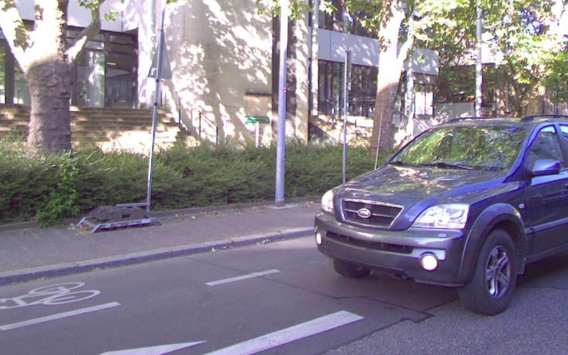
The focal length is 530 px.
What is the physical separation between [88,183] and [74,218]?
553 millimetres

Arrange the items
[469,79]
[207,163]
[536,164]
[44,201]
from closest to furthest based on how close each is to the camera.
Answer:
1. [536,164]
2. [44,201]
3. [207,163]
4. [469,79]

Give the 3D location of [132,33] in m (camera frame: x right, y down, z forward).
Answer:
(-6.55, -5.95, 22.03)

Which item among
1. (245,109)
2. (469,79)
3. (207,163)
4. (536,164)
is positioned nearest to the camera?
(536,164)

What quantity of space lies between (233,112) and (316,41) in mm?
11198

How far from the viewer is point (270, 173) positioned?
1128cm

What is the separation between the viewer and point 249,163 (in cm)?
1099

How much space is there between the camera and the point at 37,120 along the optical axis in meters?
8.32

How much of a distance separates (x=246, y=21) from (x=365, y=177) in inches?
619

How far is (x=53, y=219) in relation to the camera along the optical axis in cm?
782

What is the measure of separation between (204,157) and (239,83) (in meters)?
9.11

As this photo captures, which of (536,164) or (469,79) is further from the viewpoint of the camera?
(469,79)

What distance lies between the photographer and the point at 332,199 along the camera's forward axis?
5.54 meters

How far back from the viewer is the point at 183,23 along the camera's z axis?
1857 centimetres

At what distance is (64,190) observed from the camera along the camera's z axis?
7952 millimetres

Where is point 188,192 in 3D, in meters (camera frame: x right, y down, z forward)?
(-1.75, 0.26, 9.58)

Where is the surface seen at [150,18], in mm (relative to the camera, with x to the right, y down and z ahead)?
(-4784, -5460, 18228)

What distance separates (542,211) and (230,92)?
50.9 ft

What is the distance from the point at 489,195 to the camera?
4638mm

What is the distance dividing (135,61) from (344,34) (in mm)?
13334

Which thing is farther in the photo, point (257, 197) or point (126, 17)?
point (126, 17)

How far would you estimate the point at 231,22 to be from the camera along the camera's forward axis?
1936cm

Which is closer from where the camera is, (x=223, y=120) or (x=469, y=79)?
(x=223, y=120)
